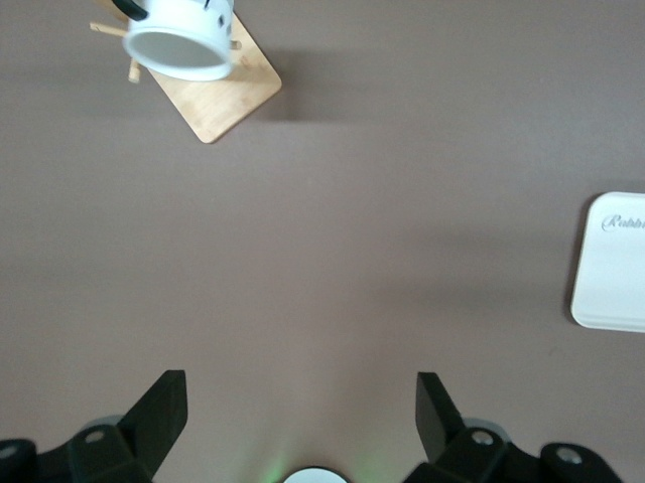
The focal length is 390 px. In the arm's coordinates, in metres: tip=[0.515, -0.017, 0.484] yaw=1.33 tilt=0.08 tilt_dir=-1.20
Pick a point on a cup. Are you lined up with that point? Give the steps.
Cup: pixel (177, 37)
Where the gripper would land: (340, 242)
Offset right in the image ≈ -0.131 m
Offset up in the image ≈ 0.223 m
Image right, in the arm's axes = (cos(yaw), sin(yaw)) = (cos(1.33), sin(1.33)) = (0.238, 0.971)
Image up, in the arm's axes = (-sin(yaw), cos(yaw)) = (-0.971, 0.238)
Move = offset right × image right + offset up × image up = -0.131 × (0.238, 0.971) + 0.223 × (-0.971, 0.238) = (-0.248, -0.074) m
New position = tip + move = (0.515, -0.017) + (-0.248, -0.074) = (0.267, -0.091) m
Distance to move = √((-0.248)² + (-0.074)²) = 0.259 m
Lined up (within 0.02 m)? 0.259 ≥ 0.02, so no
